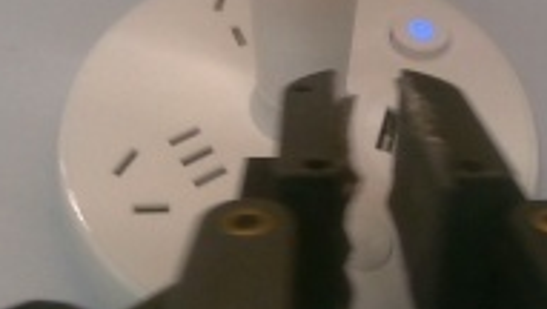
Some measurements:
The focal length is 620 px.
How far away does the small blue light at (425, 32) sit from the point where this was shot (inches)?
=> approximately 6.3 inches
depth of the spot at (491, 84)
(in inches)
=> approximately 6.1 inches
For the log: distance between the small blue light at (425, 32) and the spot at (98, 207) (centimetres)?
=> approximately 9.2 centimetres
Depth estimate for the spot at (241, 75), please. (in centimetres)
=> approximately 15.6 centimetres
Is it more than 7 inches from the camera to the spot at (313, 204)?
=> nope
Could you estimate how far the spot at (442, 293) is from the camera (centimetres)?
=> approximately 8.0 centimetres
